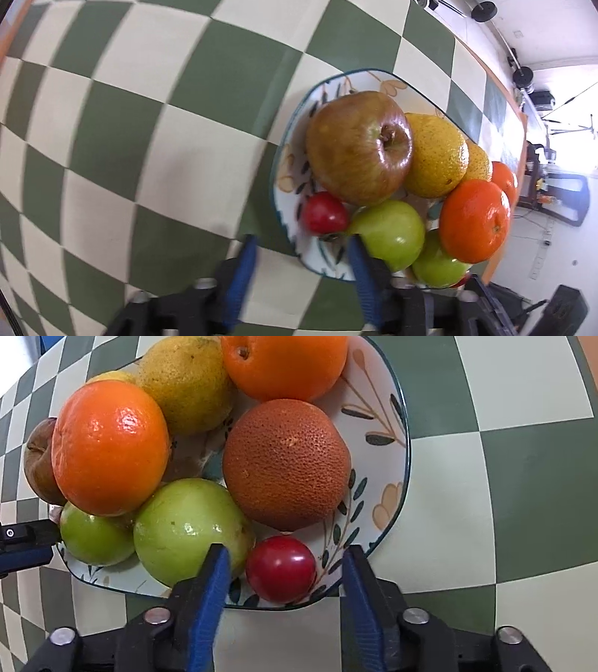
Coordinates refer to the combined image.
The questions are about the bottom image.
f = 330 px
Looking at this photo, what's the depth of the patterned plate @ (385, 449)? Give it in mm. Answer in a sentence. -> The patterned plate @ (385, 449) sits 137 mm from the camera.
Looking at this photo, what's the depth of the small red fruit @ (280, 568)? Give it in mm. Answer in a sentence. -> The small red fruit @ (280, 568) sits 124 mm from the camera.
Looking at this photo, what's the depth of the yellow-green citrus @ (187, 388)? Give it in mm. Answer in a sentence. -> The yellow-green citrus @ (187, 388) sits 148 mm from the camera.
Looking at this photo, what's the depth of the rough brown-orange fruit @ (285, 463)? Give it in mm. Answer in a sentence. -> The rough brown-orange fruit @ (285, 463) sits 119 mm from the camera.
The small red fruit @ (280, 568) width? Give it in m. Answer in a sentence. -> The width across the small red fruit @ (280, 568) works out to 0.029 m.
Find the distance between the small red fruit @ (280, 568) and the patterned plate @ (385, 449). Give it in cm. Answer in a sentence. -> The actual distance between the small red fruit @ (280, 568) and the patterned plate @ (385, 449) is close to 6.7 cm.
